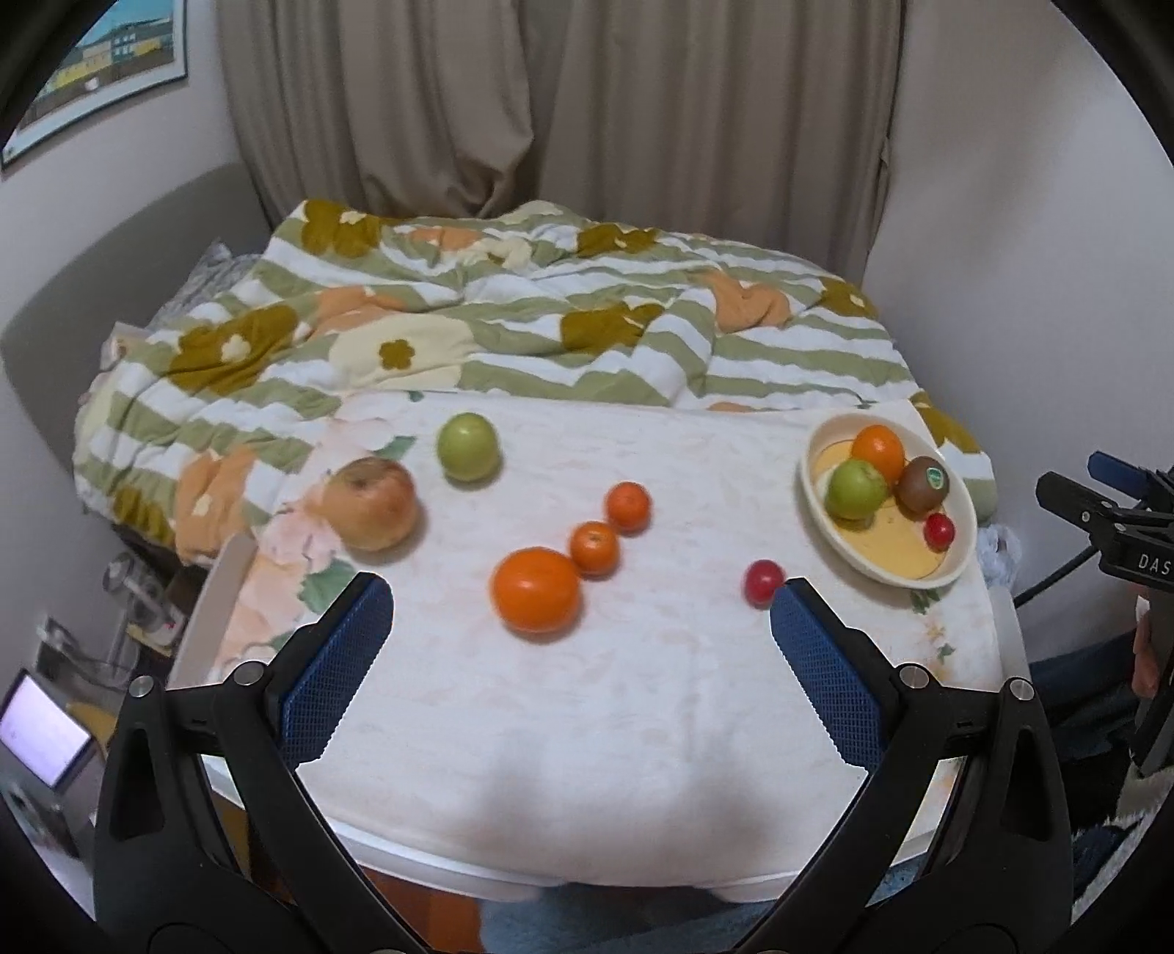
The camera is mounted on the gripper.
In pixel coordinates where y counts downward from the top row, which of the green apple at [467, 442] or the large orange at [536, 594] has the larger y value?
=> the large orange
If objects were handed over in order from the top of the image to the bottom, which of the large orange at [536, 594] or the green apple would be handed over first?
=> the green apple
